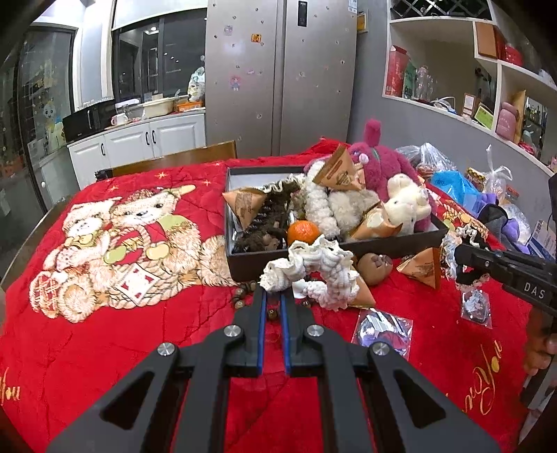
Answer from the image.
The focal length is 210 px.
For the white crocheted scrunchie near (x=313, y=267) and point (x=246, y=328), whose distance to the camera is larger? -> the white crocheted scrunchie near (x=313, y=267)
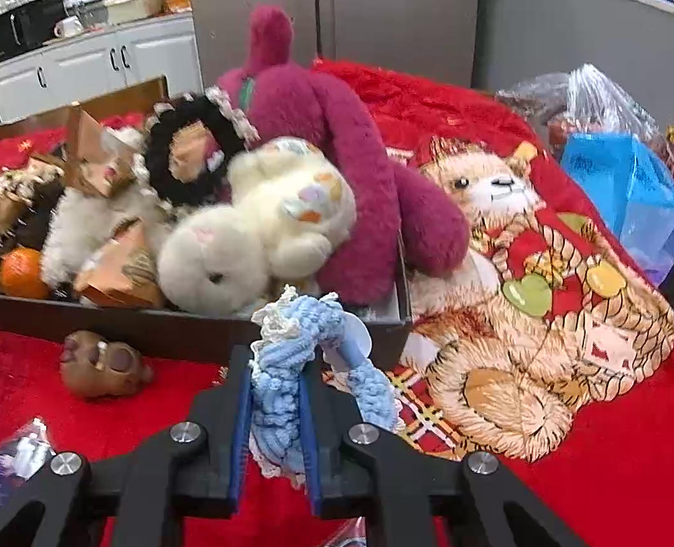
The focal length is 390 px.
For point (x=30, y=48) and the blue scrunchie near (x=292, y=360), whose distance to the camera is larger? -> point (x=30, y=48)
